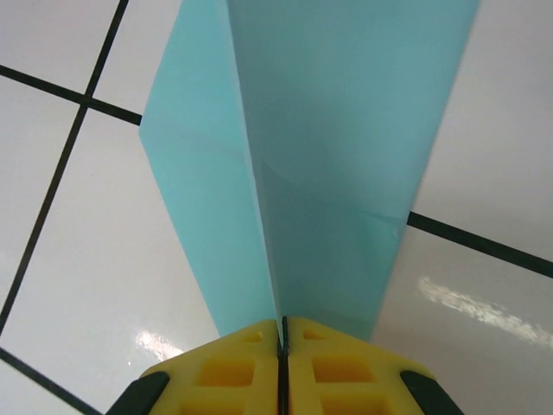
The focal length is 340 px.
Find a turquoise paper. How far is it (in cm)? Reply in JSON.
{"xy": [289, 129], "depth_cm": 10.7}
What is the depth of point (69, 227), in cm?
12.5
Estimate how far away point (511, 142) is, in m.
0.092
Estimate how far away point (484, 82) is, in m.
0.095
